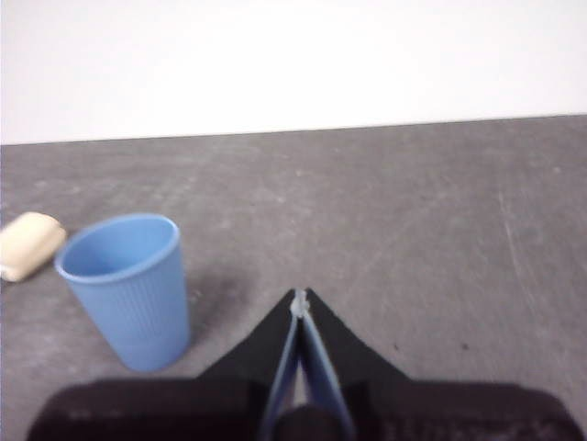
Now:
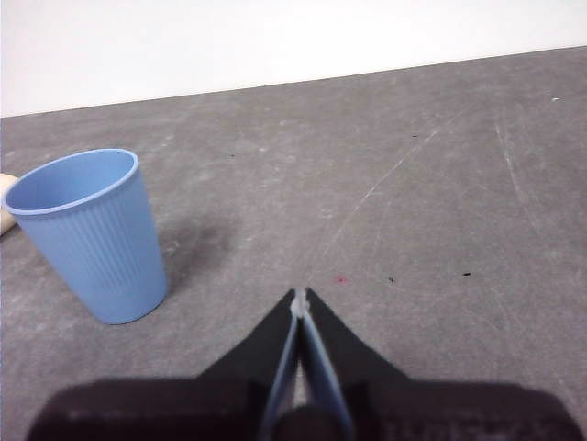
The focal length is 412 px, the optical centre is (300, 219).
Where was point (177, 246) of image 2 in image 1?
[199, 296]
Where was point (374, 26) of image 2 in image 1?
[390, 84]
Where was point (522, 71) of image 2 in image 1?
[527, 136]
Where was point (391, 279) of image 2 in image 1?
[395, 347]
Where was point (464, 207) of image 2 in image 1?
[466, 277]
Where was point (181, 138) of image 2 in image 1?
[203, 181]
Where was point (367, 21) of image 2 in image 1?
[383, 80]
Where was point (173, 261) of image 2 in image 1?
[196, 311]
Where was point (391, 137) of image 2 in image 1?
[400, 197]
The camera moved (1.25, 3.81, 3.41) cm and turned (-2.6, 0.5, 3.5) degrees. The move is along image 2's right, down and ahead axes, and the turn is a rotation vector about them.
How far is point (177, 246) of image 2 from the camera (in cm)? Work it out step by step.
Match in image 1: (199, 296)
Lens distortion: small
With the camera's turn undone = (199, 296) rotated by (2.6, -0.5, -3.5) degrees = (200, 283)
Shift in y = 283 − 246 = 37 px
Pixels from centre = 283 − 219 = 64 px
Depth = (focal length × move down − pixels from centre × move ahead) / shift = (412 × 3.81 − 64 × 3.41) / 37 = (1569.72 − 218.24) / 37 = 1351.48 / 37 = 36.5 cm
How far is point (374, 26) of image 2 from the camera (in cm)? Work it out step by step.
Match in image 1: (390, 84)
Lens distortion: small
With the camera's turn undone = (390, 84) rotated by (2.6, -0.5, -3.5) degrees = (379, 58)
Shift in y = 58 − 26 = 32 px
Pixels from centre = 58 − 219 = -161 px
Depth = (focal length × move down − pixels from centre × move ahead) / shift = (412 × 3.81 − (-161) × 3.41) / 32 = (1569.72 − (-549.01)) / 32 = 2118.73 / 32 = 66.2 cm
